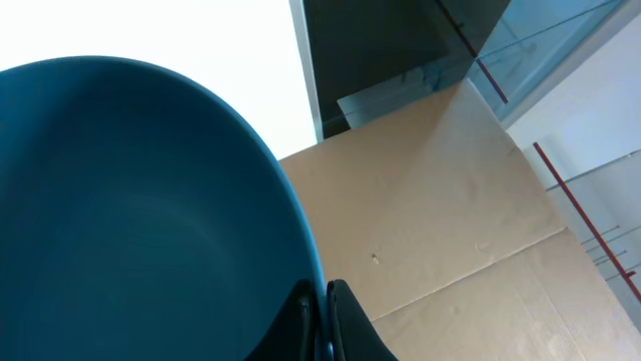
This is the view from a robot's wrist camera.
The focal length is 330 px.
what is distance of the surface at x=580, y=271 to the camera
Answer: Approximately 65.9 centimeters.
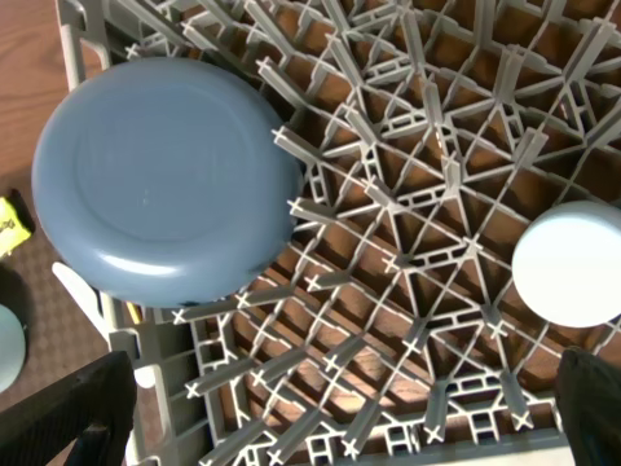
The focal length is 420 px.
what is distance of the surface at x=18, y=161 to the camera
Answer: Approximately 50.5 centimeters.
